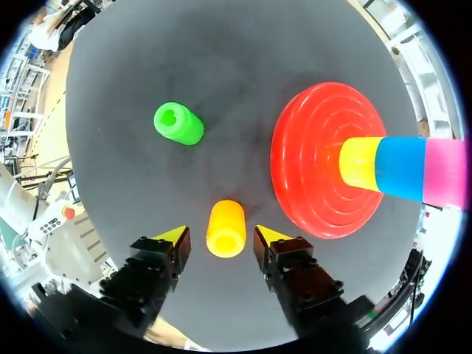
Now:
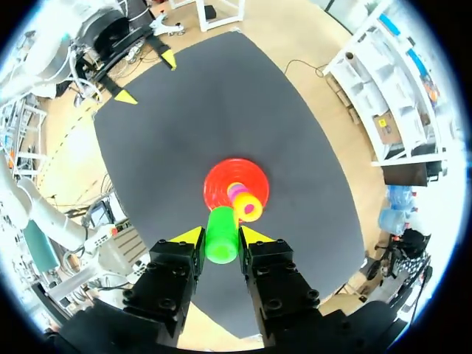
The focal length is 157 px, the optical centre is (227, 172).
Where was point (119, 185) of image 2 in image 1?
[72, 122]
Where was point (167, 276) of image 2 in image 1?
on the gripper
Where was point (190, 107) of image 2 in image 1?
out of view
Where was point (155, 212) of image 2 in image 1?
[120, 186]
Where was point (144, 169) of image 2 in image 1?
[119, 80]
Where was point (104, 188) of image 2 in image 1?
hidden
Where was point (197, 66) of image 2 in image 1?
out of view
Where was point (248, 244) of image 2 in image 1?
on the gripper
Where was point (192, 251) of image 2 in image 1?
on the gripper
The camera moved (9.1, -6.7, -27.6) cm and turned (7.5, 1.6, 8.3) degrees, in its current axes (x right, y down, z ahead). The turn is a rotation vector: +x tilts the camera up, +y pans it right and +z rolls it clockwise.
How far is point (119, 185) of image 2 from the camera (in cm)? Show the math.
In image 1: (72, 122)
Lens distortion: too large to triangulate
Depth by eye ≈ 42.2 cm
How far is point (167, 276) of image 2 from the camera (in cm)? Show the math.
In image 1: it moves with the camera, so can't triangulate
Depth by eye ≈ 7.2 cm
